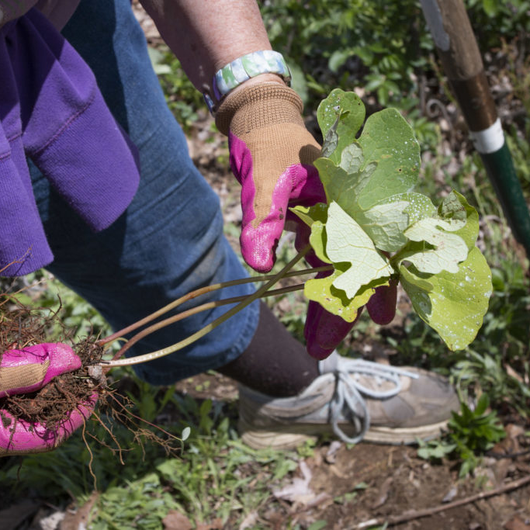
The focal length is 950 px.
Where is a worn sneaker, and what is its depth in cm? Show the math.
Location: (351, 406)
Endpoints: (239, 417), (455, 396)
Span in pixels = sqrt((455 - 239)^2 + (417 - 396)^2) = 217 px
Actual span: about 27.4 cm
Depth = focal length * actual span / span in pixels = 950 * 27.4 / 217 = 120.0 cm
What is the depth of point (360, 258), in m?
0.701
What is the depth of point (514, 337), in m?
1.254
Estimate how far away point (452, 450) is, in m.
1.193
